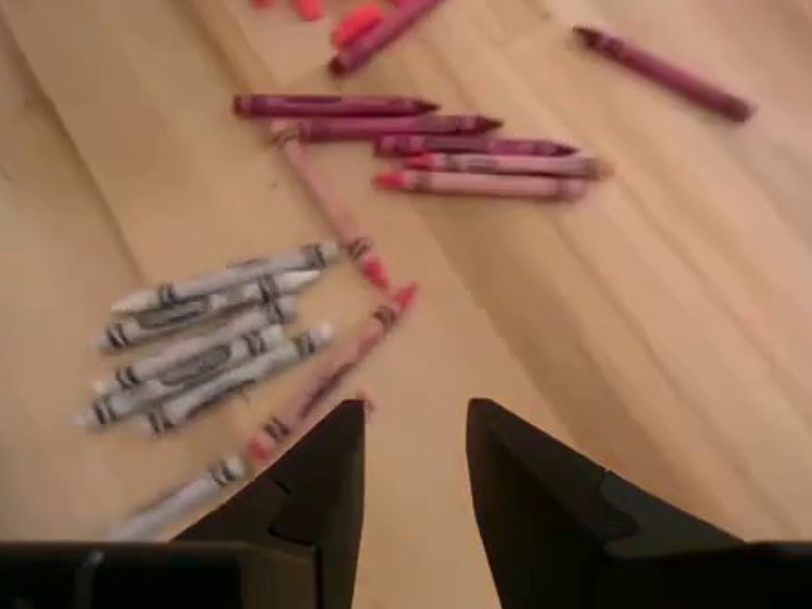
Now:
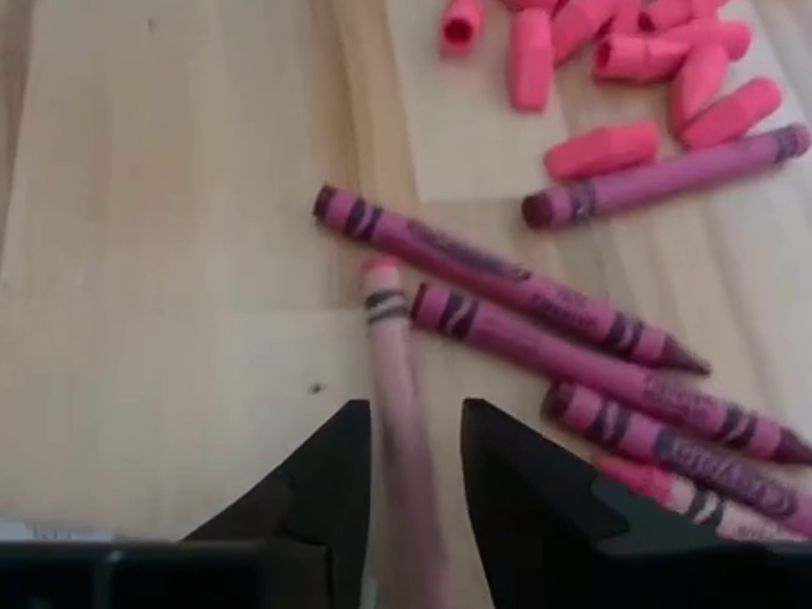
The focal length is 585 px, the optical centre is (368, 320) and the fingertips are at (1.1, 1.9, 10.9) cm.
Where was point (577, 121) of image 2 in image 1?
[341, 11]
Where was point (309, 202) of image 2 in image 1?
[228, 107]
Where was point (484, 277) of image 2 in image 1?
[325, 106]
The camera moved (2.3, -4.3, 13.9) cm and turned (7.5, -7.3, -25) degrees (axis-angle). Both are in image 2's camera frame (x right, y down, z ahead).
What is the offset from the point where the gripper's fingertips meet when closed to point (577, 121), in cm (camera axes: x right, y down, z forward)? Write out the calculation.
Same point in image 1: (341, 11)
Lens distortion: small
With the camera's turn undone = (341, 11) rotated by (-7.5, 7.3, 25) degrees = (525, 129)
Parallax in x = 525 - 577 = -52 px
Pixels from centre = 525 - 368 = 157 px
Depth = (focal length × move right - pixels from centre × move ahead) / parallax = (585 × 2.3 - 157 × 13.9) / (-52) = (1345.5 - 2182.3) / (-52) = -836.8 / (-52) = 16.1 cm
Right of the camera = (x - centre x) × depth / focal length = (577 - 368) × 16.1 / 585 = 5.8 cm
Down from the camera = (y - centre y) × depth / focal length = (121 - 320) × 16.1 / 585 = -5.5 cm
From the fingertips = (right, down, depth) - fingertips = (5.8, -5.5, 16.1) - (1.1, 1.9, 10.9) = (4.7, -7.4, 5.2) cm
Between the fingers? no
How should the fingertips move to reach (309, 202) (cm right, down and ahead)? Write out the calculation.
Same point in image 1: (228, 107)
Lens distortion: small
With the camera's turn undone = (228, 107) rotated by (-7.5, 7.3, 25) degrees = (388, 169)
Parallax in x = 388 - 309 = 79 px
Pixels from centre = 388 - 368 = 20 px
Depth = (focal length × move right - pixels from centre × move ahead) / parallax = (585 × 2.3 - 20 × 13.9) / 79 = (1345.5 - 278) / 79 = 1067.5 / 79 = 13.5 cm
Right of the camera = (x - centre x) × depth / focal length = (309 - 368) × 13.5 / 585 = -1.4 cm
Down from the camera = (y - centre y) × depth / focal length = (202 - 320) × 13.5 / 585 = -2.7 cm
From the fingertips = (right, down, depth) - fingertips = (-1.4, -2.7, 13.5) - (1.1, 1.9, 10.9) = (-2.5, -4.6, 2.6) cm
Between the fingers? no
